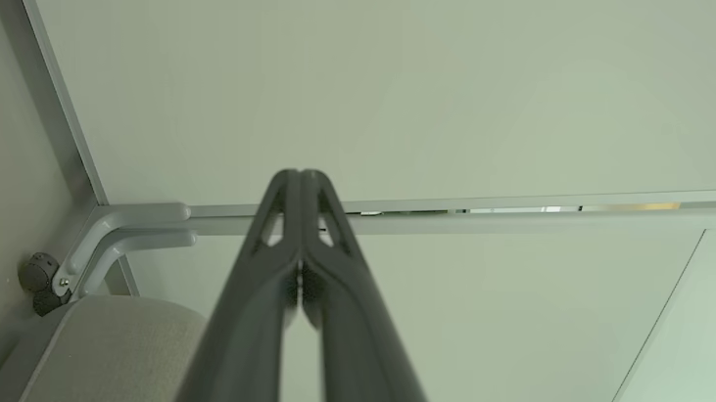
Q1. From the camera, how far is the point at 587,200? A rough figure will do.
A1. 40 in.

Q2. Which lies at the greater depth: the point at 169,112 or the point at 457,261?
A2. The point at 457,261.

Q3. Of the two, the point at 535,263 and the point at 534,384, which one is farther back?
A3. The point at 534,384.

